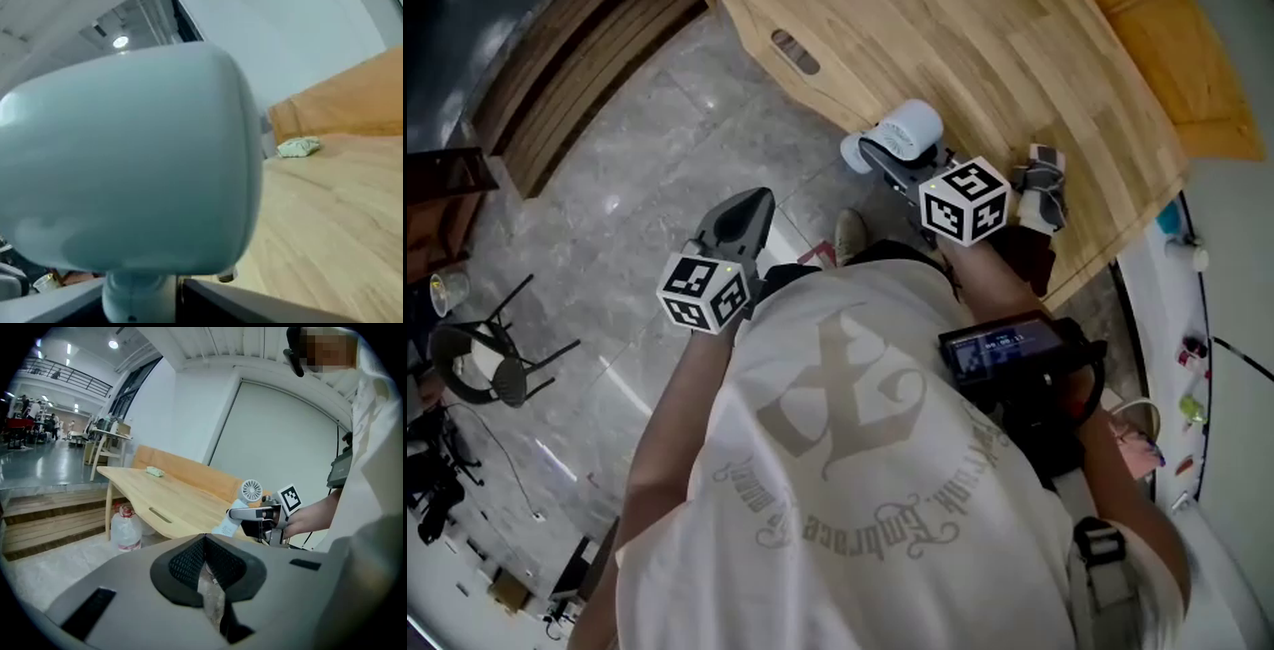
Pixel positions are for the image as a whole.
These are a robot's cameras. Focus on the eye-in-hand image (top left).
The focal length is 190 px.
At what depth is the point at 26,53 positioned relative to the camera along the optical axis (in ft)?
4.804

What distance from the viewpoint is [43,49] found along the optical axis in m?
1.557

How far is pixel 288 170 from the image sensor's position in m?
0.686

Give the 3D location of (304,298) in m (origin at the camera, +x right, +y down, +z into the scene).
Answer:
(0.131, 0.155, 0.189)

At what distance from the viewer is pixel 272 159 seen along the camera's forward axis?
0.961 meters

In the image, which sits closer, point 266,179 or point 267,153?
point 266,179

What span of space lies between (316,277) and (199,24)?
320.8 cm

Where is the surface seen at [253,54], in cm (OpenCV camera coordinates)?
(48.2, -92.8, 162.1)

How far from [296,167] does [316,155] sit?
112mm

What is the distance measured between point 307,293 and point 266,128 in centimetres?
198.2

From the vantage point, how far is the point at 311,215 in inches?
14.22

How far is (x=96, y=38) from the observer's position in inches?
178.77

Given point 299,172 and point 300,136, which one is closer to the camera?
point 299,172

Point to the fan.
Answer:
[120,154]

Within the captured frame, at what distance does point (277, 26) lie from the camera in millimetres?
1090

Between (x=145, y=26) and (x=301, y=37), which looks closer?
(x=301, y=37)

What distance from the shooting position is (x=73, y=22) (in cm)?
153.6

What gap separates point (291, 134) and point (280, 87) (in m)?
0.372
